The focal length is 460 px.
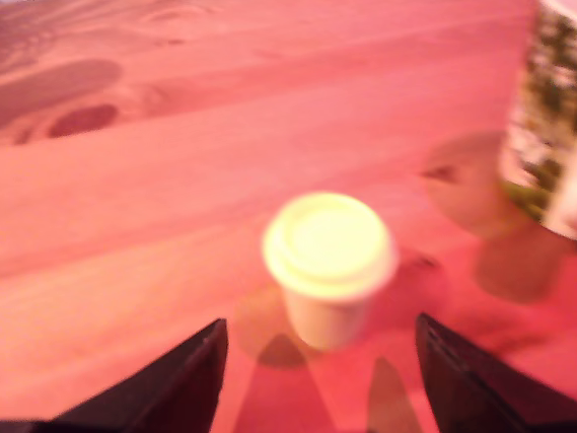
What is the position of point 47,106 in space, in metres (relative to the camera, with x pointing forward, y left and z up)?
(0.268, 0.137, 0.063)

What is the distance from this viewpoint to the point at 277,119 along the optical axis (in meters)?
0.252

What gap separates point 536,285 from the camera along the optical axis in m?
0.166

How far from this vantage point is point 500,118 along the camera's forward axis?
0.807ft

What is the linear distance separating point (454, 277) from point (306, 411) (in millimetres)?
75

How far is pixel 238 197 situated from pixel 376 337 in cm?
8.9

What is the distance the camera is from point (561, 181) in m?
0.166

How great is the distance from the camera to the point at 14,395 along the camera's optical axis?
143mm

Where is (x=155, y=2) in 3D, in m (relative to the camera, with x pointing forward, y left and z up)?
(0.384, 0.108, 0.175)

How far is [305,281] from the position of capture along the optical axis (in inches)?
4.75

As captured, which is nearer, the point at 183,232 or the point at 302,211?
the point at 302,211

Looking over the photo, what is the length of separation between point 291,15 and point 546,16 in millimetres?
235

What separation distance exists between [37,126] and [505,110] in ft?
0.834

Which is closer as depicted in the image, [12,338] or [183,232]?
[12,338]

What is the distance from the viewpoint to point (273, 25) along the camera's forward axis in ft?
1.129

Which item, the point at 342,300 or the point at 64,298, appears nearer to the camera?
the point at 342,300

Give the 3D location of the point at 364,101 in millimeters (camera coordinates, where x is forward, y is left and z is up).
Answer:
(262, -43, 65)

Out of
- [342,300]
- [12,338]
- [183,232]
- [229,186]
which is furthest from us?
[229,186]

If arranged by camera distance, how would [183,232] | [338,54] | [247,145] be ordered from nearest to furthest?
[183,232] → [247,145] → [338,54]

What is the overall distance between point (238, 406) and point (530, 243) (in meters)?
0.127

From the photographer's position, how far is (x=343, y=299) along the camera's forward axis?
120 millimetres

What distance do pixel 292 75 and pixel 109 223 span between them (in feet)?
0.492

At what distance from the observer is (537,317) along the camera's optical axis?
15.6 centimetres
